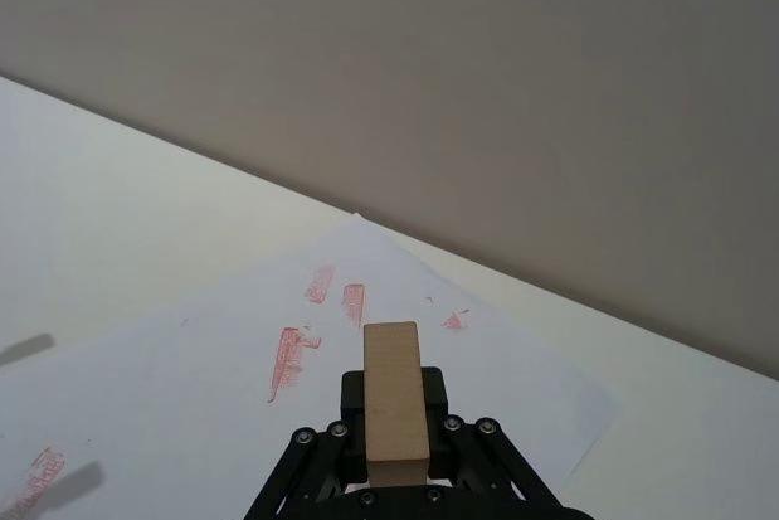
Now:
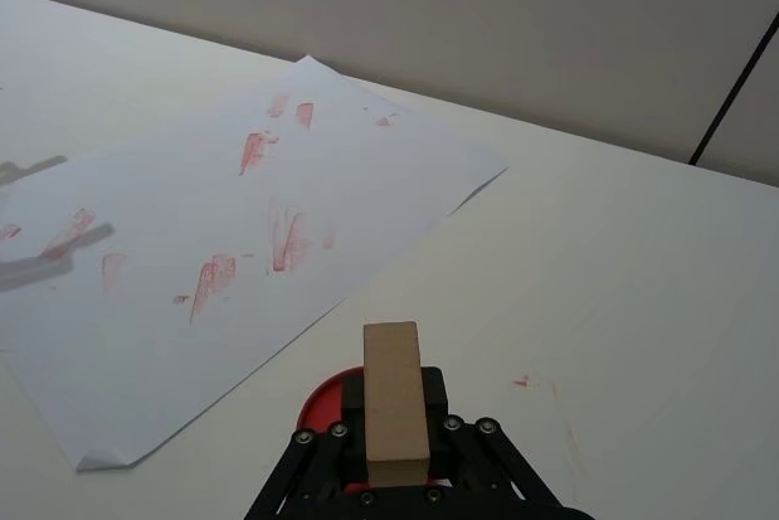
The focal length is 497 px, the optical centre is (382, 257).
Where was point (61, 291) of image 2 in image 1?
out of view
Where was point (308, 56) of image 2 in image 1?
[358, 214]
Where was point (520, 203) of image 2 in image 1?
[641, 477]
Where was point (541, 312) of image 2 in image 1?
out of view
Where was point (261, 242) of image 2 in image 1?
out of view
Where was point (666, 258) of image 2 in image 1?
out of view
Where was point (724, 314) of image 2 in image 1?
out of view
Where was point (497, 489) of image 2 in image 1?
on the gripper
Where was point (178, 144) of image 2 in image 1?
[191, 337]
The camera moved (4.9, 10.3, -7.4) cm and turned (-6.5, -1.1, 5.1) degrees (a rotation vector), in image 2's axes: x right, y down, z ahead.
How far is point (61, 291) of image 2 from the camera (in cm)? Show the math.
In image 1: out of view, so can't triangulate
Depth ≈ 26.2 cm
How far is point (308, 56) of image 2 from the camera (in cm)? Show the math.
In image 1: (358, 214)
Lens distortion: small
With the camera's turn undone = (358, 214) rotated by (6.5, 1.1, -5.1) degrees = (361, 158)
Parallax in y = 158 - 56 = 102 px
Pixels from centre = 158 - 257 = -99 px
Depth = (focal length · move down - pixels from centre · move ahead) / parallax = (497 · 10.3 - (-99) · (-7.4)) / 102 = (5119.1 - 732.6) / 102 = 4386.5 / 102 = 43.0 cm
